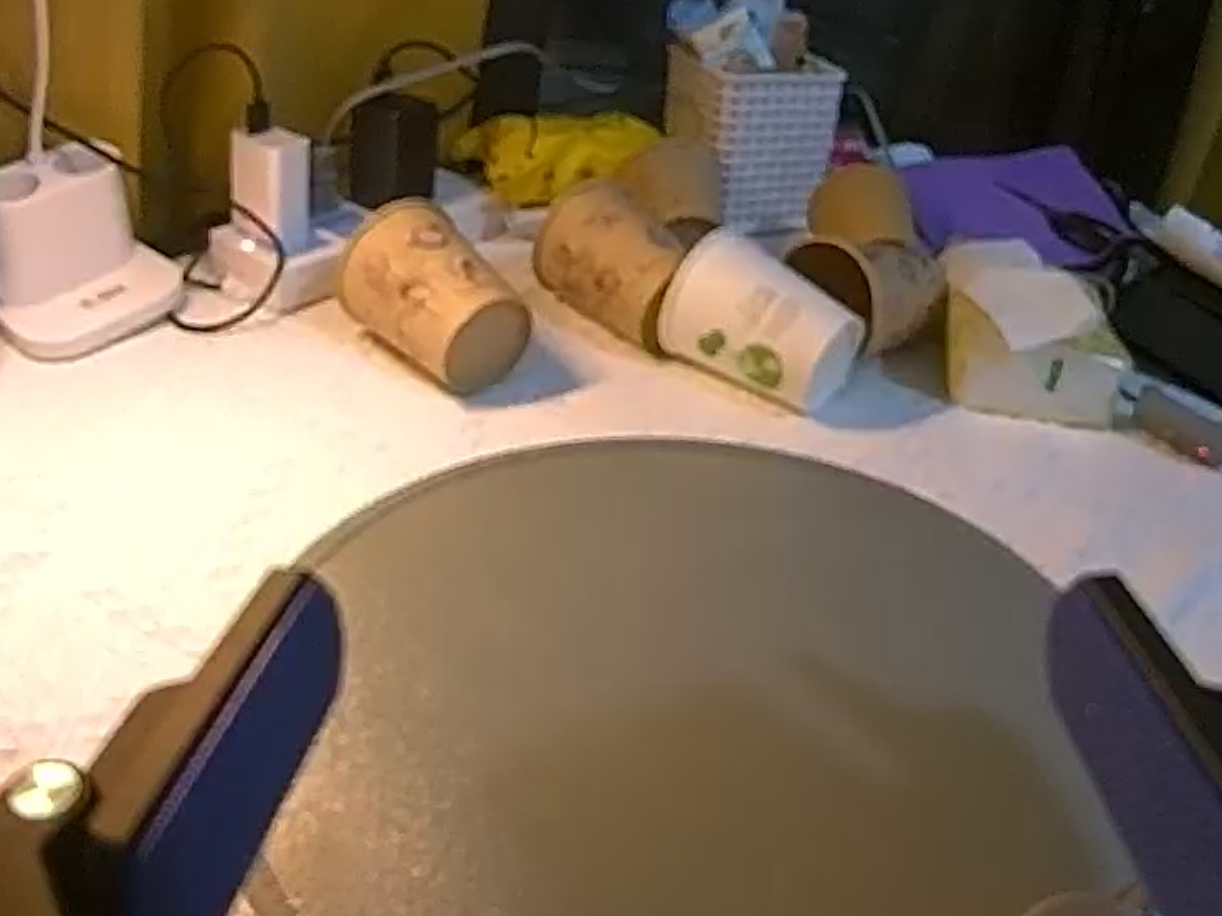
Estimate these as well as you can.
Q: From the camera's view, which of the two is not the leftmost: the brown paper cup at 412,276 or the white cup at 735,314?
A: the white cup
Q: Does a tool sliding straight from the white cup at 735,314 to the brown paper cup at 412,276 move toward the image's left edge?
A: yes
